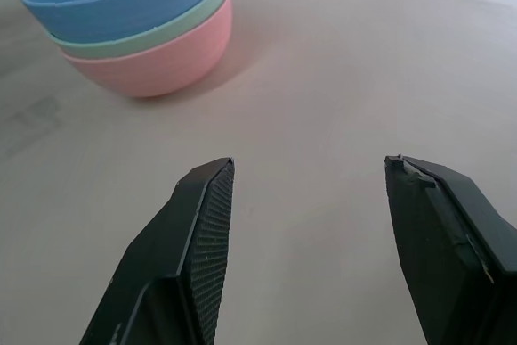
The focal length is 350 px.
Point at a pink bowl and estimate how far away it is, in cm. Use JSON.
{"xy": [167, 68], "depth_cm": 24.0}
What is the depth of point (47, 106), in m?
0.301
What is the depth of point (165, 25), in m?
0.222
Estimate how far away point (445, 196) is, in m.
0.070
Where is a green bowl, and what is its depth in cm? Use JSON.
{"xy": [139, 42], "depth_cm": 22.2}
